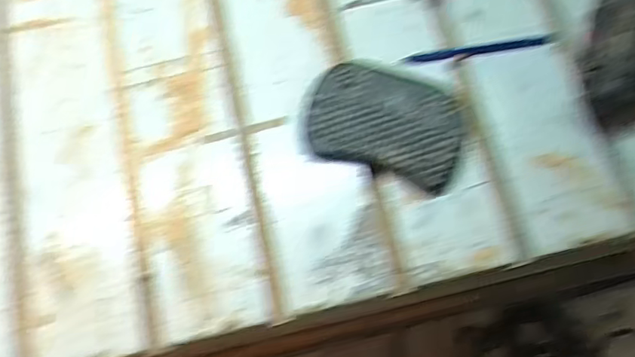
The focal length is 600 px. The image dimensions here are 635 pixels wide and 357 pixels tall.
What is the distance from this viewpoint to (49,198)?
521 millimetres

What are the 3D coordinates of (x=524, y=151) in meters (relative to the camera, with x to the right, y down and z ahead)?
(0.185, -0.024, 0.535)

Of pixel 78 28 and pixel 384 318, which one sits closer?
pixel 78 28

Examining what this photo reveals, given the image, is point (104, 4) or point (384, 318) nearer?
point (104, 4)

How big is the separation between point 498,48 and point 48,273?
448mm

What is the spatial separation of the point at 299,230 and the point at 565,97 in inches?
10.32

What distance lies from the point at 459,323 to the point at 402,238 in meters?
0.791

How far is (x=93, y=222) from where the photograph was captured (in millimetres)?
516

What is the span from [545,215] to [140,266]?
0.343 meters

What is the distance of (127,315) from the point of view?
1.612 feet

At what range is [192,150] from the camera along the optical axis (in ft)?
1.752

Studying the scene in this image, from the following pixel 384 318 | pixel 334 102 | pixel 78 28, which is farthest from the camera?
pixel 384 318

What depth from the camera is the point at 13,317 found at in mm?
491

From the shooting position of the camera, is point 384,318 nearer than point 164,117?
No

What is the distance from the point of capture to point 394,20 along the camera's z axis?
56.7 cm

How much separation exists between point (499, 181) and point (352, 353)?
0.718m

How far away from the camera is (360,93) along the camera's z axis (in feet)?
1.723

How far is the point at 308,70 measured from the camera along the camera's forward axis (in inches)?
21.42

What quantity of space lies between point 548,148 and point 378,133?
15.3cm

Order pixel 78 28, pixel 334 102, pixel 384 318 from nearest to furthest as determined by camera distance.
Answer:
1. pixel 334 102
2. pixel 78 28
3. pixel 384 318

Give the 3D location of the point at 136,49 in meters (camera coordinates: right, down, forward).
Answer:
(-0.171, -0.122, 0.564)

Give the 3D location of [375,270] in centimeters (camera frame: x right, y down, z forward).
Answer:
(4.9, 7.6, 49.7)

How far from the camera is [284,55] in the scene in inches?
21.93
